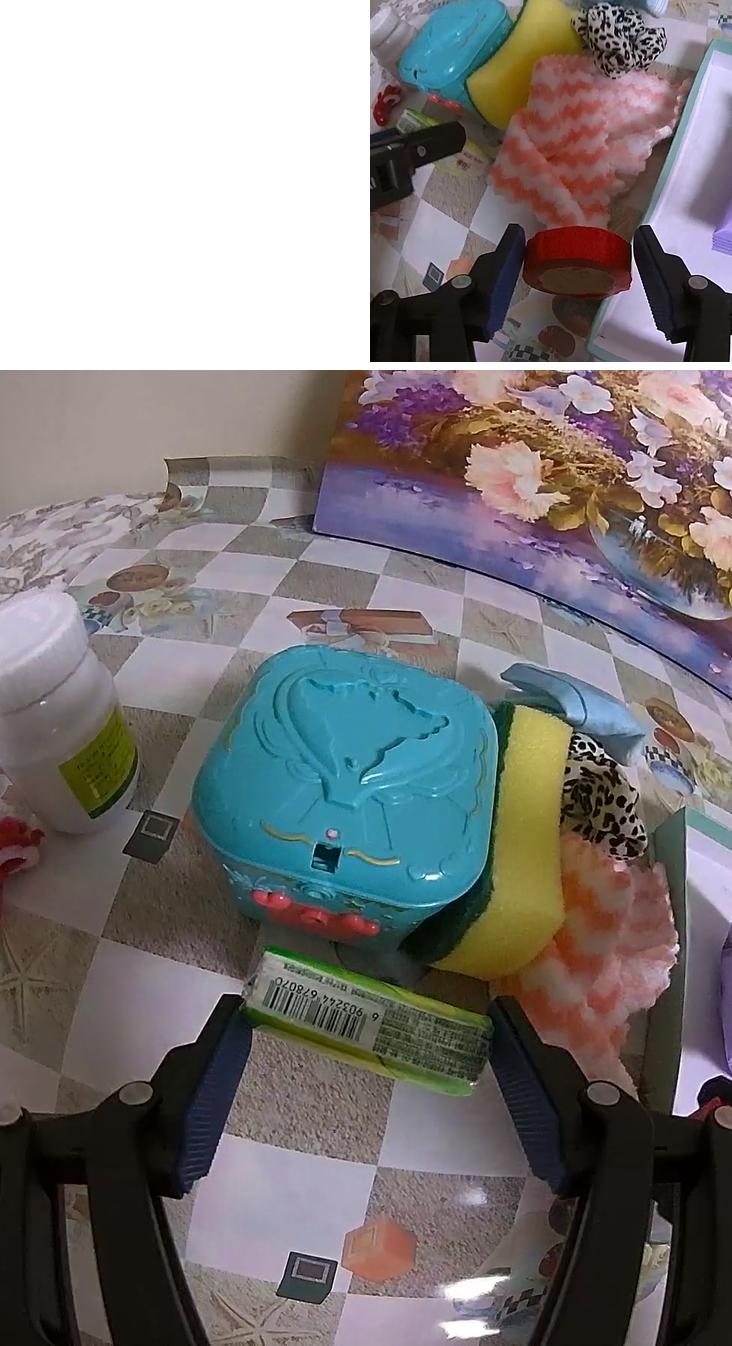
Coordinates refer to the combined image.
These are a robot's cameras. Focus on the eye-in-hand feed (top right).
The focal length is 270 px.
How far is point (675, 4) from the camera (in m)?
0.23
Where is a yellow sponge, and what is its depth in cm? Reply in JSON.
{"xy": [523, 60], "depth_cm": 15.6}
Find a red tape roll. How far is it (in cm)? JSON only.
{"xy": [577, 262], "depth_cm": 10.2}
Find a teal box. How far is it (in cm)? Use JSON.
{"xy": [453, 48], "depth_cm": 15.2}
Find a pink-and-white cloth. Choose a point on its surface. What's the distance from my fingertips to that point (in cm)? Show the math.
Where the fingertips would meet: at (579, 234), depth: about 12.9 cm
Pink-and-white cloth: at (572, 148), depth: about 17.0 cm
Ahead = object depth - fingertip depth = 17.0 - 12.9 = 4.1 cm
Right of the fingertips: about -0.4 cm
Down from the fingertips: about -4.4 cm
Total distance = sqrt(ahead^2 + right^2 + down^2) = sqrt(4.1^2 + (-0.4)^2 + (-4.4)^2) = 6.0 cm
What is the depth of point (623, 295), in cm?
15.4
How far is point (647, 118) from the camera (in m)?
0.19
